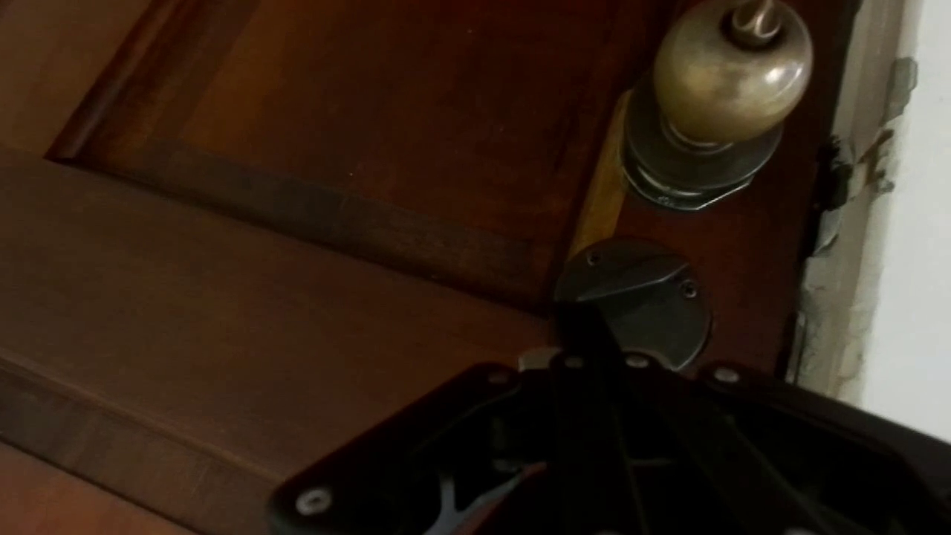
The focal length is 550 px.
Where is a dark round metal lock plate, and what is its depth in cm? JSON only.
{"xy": [646, 302], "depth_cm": 21.7}
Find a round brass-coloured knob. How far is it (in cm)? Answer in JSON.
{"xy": [721, 82], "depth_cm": 18.5}
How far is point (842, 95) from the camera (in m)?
0.26
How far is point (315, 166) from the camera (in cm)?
29.0
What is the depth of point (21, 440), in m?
0.26
